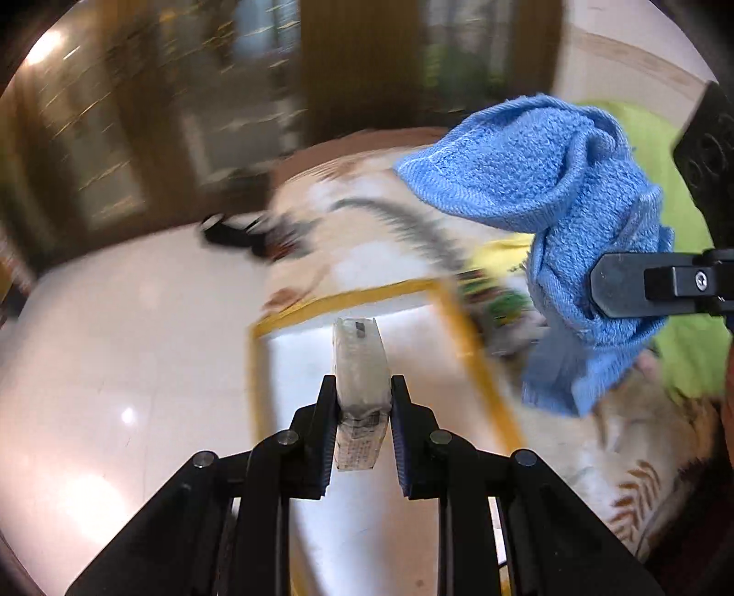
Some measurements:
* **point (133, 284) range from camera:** 90.3 centimetres
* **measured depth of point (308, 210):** 39.8 centimetres
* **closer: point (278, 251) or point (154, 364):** point (278, 251)
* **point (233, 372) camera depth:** 69.1 centimetres
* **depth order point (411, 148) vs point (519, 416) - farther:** point (411, 148)
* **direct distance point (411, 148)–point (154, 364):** 92.3 centimetres
